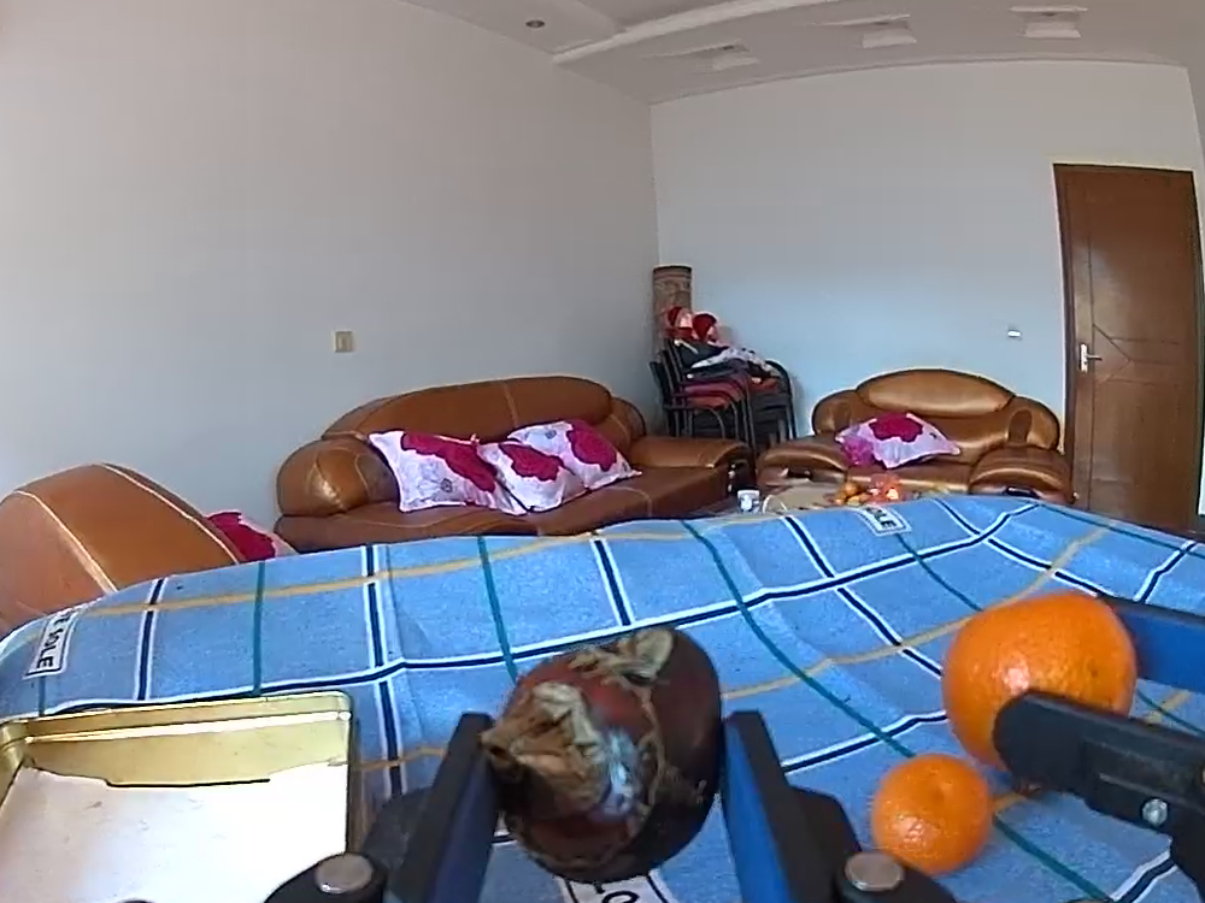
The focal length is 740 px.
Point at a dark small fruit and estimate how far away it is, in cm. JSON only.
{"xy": [607, 743], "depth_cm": 10.8}
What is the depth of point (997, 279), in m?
3.583
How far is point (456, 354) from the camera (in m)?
3.326
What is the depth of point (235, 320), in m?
2.407
